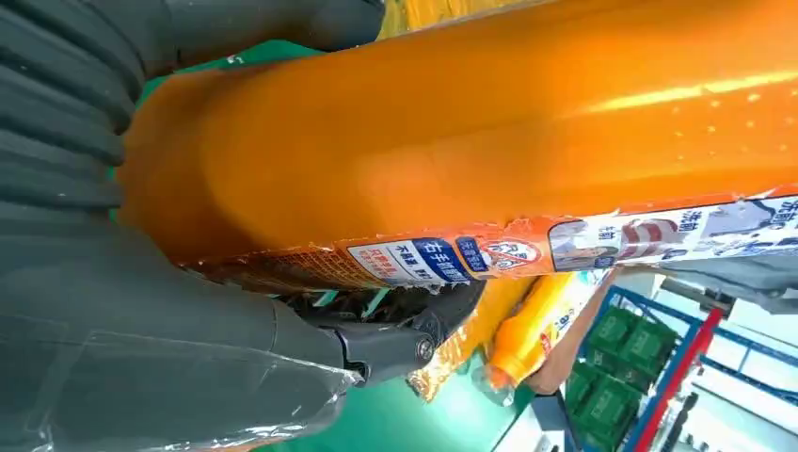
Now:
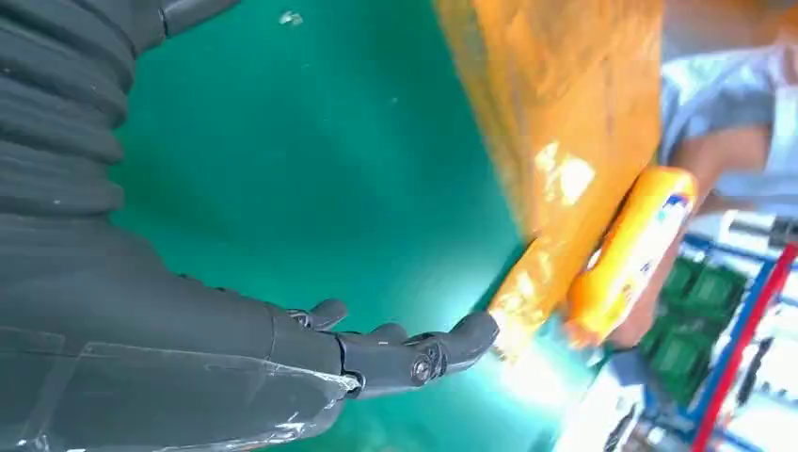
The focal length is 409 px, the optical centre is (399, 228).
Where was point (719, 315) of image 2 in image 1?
[650, 369]
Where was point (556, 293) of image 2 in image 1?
[479, 335]
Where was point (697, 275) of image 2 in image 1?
[633, 329]
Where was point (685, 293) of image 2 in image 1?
[620, 345]
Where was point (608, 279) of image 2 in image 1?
[528, 327]
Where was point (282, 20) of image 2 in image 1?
[229, 65]
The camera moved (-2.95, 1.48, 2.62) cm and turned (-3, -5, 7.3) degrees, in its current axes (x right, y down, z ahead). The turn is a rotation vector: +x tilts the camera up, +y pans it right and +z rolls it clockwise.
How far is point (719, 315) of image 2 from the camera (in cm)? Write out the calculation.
Same point in image 1: (650, 369)
Lens distortion: small
Corrected for the turn = (650, 369) rotated by (3, 5, -7.3) degrees = (713, 317)
Parallax in x = 713 - 719 = -6 px, too small to triangulate
Depth by eye ≈ 267.0 cm
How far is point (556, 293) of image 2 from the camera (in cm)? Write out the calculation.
Same point in image 1: (479, 335)
Lens distortion: small
Corrected for the turn = (479, 335) rotated by (3, 5, -7.3) degrees = (527, 301)
Parallax in x = 527 - 556 = -29 px
Pixels from centre = 527 - 399 = 128 px
Depth = (focal length * move right - pixels from centre * move ahead) / parallax = (409 * (-2.95) - 128 * 2.62) / (-29) = (-1206.55 - 335.36) / (-29) = -1541.91 / (-29) = 53.2 cm
